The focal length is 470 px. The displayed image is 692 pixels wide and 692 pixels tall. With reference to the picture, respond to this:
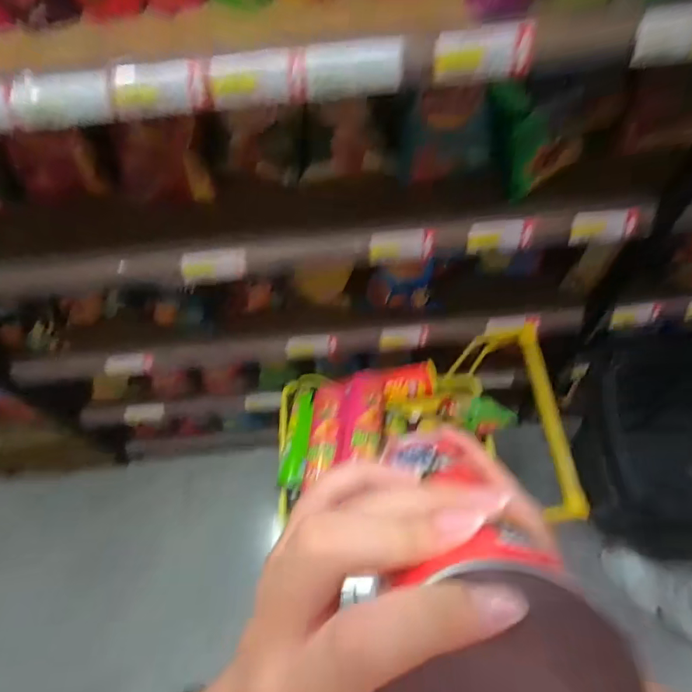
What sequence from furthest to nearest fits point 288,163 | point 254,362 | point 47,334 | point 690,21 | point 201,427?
point 201,427 → point 254,362 → point 47,334 → point 288,163 → point 690,21

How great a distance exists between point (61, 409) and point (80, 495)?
41.9 cm

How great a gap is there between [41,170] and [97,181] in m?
0.078

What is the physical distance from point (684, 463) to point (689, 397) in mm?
203

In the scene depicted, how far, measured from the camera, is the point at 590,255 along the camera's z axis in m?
0.816

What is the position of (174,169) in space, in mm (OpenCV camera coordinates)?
(-253, -260, 689)

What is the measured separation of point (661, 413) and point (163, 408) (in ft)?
4.510

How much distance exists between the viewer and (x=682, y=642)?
1088 mm

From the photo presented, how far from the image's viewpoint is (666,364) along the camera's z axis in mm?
1298

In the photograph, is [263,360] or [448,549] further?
[263,360]

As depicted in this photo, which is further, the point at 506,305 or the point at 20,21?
the point at 506,305

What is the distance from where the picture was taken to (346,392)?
2.887ft

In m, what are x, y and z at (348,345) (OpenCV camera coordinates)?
(0.005, -0.001, 0.939)

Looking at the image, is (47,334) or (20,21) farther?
(47,334)

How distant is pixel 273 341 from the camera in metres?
0.997

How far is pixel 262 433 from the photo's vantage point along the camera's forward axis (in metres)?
1.307

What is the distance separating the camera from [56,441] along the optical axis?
4.174 ft

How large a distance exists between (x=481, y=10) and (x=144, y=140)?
462 mm

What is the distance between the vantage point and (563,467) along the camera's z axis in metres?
0.758

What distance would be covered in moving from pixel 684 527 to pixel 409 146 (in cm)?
137.1

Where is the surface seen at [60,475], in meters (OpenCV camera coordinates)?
(-0.833, 0.379, 1.362)

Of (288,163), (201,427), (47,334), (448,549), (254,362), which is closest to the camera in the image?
(448,549)

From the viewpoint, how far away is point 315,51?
44.9 cm
